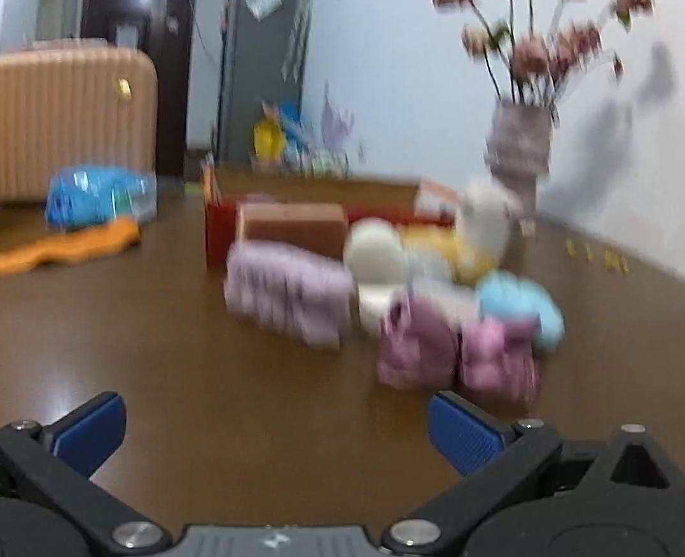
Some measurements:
distance from camera to point 451,57?
[a] 1417 millimeters
[b] 2907 millimeters
Answer:
a
How far back from the lens is point 451,76?
[a] 2329 millimeters
[b] 3776 millimeters
[c] 1437 millimeters
[d] 6121 millimeters
Answer:
c
Point 658,350 and point 570,260: which is further from the camera?
[a] point 570,260
[b] point 658,350
Answer:
a
